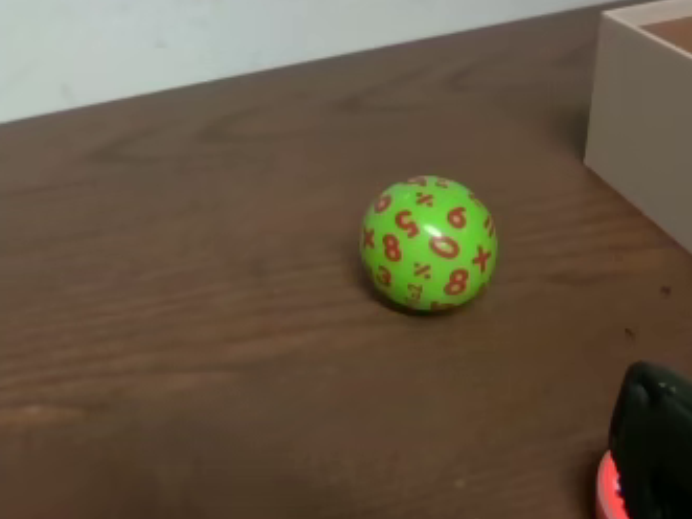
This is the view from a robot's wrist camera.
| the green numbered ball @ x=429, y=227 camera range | 31 cm |
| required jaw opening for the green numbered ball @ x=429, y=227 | 6 cm |
